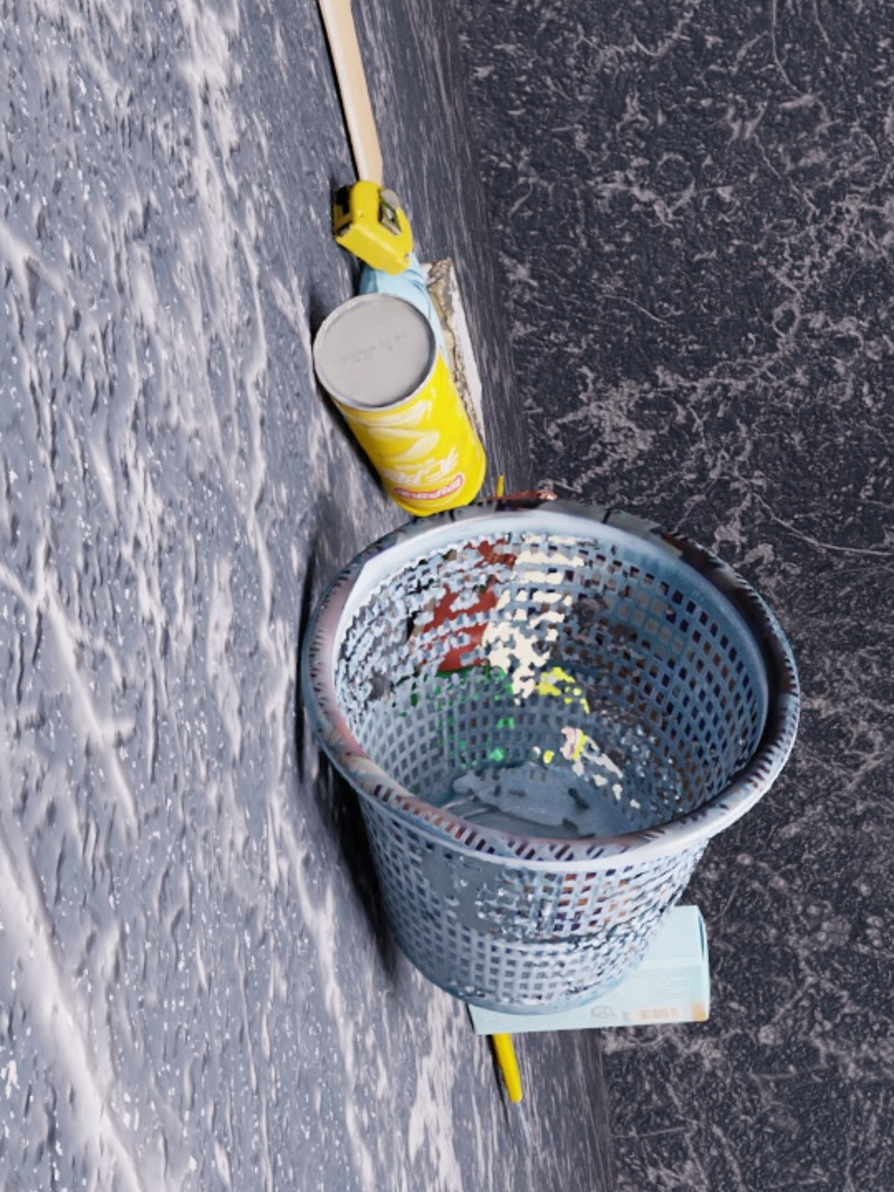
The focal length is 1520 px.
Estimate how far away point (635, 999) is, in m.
1.053
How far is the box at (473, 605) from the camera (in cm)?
109.2
